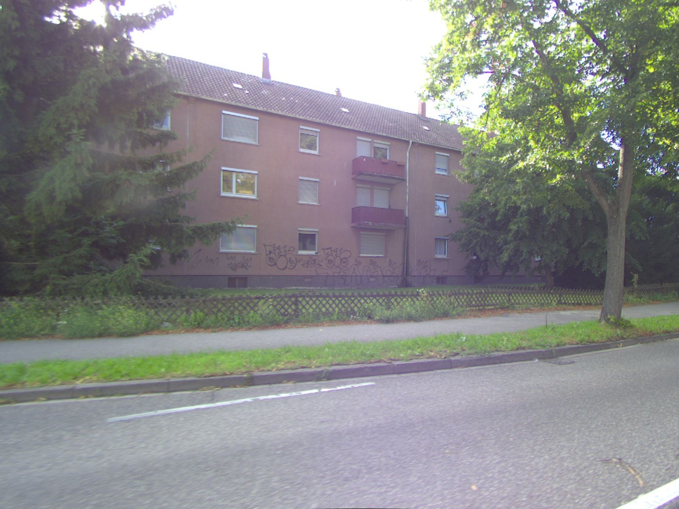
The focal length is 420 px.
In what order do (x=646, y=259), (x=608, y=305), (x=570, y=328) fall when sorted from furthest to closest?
(x=646, y=259), (x=608, y=305), (x=570, y=328)

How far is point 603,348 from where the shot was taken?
24.5 feet

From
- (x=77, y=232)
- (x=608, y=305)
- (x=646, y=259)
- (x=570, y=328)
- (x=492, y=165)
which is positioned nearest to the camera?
(x=570, y=328)

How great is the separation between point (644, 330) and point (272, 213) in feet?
57.9

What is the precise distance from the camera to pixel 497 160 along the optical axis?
10.2 meters

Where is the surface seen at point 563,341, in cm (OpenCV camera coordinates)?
(424, 158, 766)

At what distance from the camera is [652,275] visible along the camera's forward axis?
2072cm

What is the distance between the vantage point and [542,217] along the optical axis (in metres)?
19.8

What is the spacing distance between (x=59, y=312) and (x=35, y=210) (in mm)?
3509

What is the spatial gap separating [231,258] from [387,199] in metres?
10.3

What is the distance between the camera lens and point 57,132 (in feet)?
33.5

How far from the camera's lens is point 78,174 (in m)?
9.67

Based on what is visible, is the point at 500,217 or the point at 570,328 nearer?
the point at 570,328

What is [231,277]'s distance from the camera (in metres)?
21.9

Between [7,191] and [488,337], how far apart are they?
39.6 ft

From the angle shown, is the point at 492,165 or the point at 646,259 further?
the point at 646,259

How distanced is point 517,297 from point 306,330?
9574 millimetres

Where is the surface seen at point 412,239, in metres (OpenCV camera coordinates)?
(4.79, -0.97, 27.05)

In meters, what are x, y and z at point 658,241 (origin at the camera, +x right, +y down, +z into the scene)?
(16.38, -0.63, 20.45)

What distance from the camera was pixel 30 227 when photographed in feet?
40.8

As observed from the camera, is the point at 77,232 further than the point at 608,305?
Yes

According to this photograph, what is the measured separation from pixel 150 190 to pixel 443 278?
20.6 meters

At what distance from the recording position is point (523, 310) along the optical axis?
12317 mm
